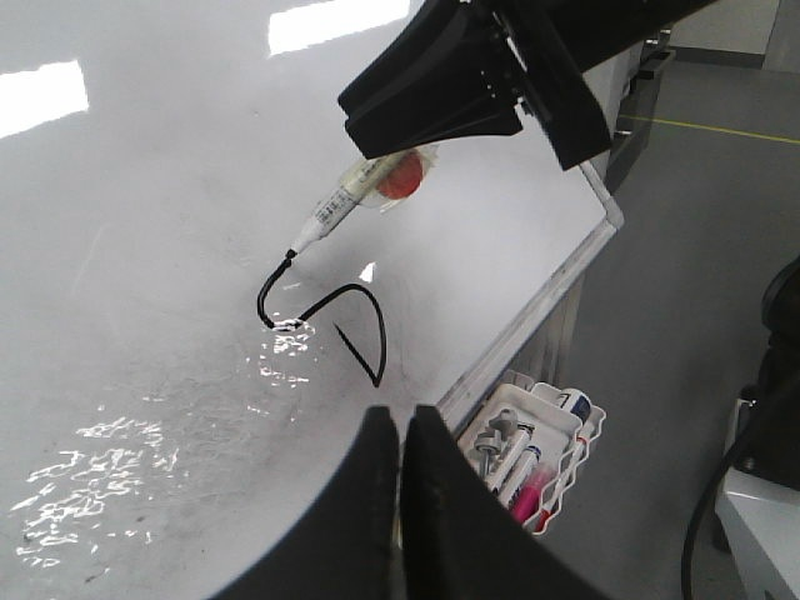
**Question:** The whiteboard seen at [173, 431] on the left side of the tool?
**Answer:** yep

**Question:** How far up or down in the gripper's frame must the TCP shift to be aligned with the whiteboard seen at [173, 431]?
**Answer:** down 8.5 centimeters

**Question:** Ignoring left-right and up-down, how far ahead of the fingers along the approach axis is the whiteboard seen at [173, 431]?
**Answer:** 13.0 centimeters

